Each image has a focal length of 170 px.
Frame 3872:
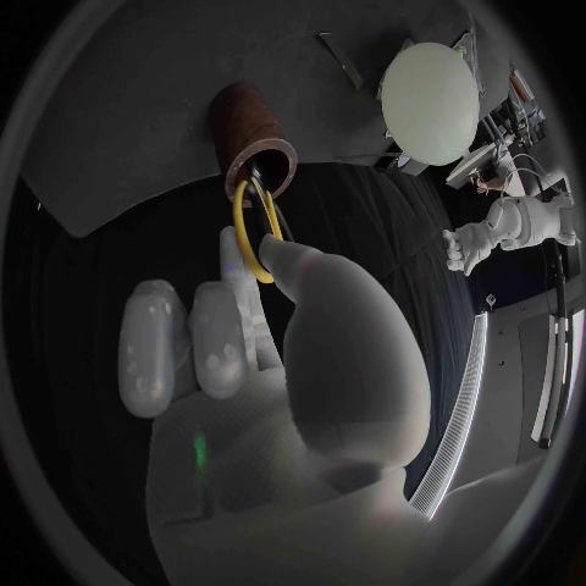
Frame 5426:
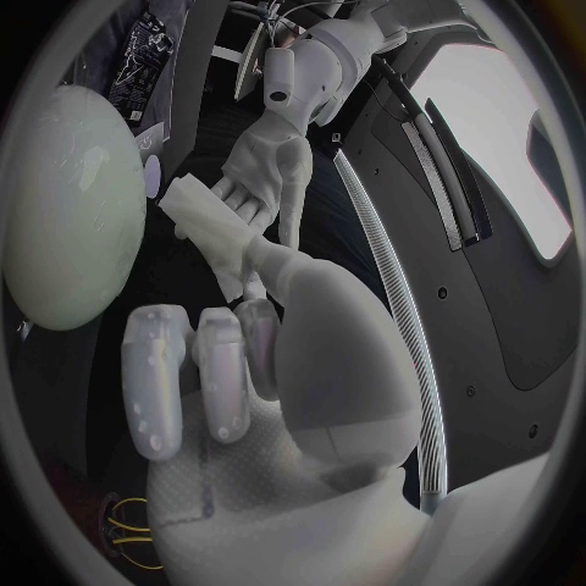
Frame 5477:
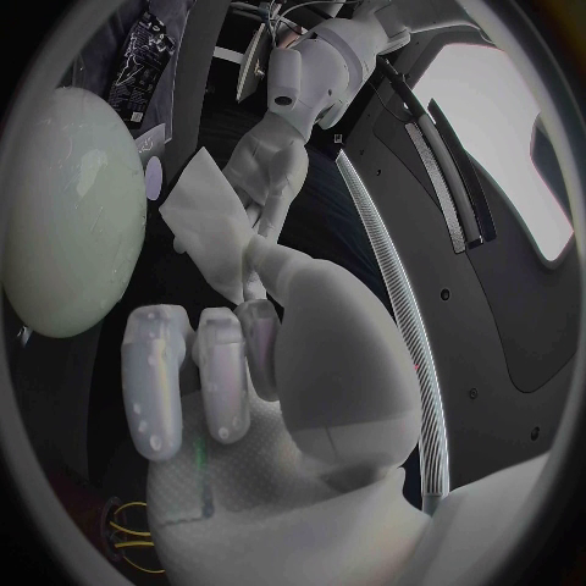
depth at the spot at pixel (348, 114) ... 201.1 cm
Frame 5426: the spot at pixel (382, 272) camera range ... 147.8 cm
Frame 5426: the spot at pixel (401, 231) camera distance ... 135.6 cm
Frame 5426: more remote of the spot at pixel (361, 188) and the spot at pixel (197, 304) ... the spot at pixel (361, 188)
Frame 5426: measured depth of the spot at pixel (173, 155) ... 37.5 cm
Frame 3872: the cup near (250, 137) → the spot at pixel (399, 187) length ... 158.9 cm
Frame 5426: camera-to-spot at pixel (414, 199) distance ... 122.5 cm
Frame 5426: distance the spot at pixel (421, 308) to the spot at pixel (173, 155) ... 170.6 cm
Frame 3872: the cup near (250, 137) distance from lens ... 12.7 cm
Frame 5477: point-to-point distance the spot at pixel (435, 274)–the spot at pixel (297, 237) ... 116.3 cm
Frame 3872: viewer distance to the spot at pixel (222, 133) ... 14.0 cm
